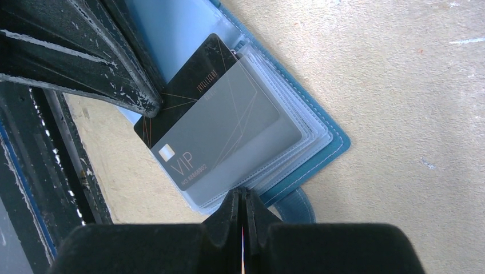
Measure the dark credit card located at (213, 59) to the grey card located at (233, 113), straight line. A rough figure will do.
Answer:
3cm
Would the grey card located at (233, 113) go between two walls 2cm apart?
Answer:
nope
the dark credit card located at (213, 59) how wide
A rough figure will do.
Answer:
2cm
